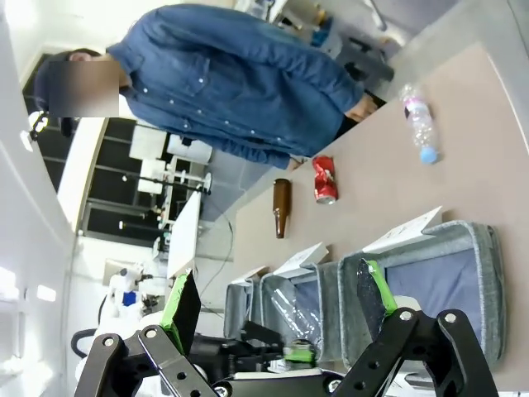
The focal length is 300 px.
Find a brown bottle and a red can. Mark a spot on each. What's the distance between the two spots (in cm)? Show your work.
Brown bottle: pixel (280, 208), depth ≈ 92.5 cm
Red can: pixel (325, 179), depth ≈ 73.9 cm
Offset in the image plane ≈ 12.3 cm
Depth offset = 92.5 − 73.9 = 18.6 cm
Straight-line distance = √(offset in the image plane² + depth offset²) = √(12.3² + 18.6²) = 22.3 cm
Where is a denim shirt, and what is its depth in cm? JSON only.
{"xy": [240, 83], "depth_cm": 71.8}
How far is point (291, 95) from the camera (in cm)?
76.8
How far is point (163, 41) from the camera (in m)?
0.637
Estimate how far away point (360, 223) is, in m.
0.651
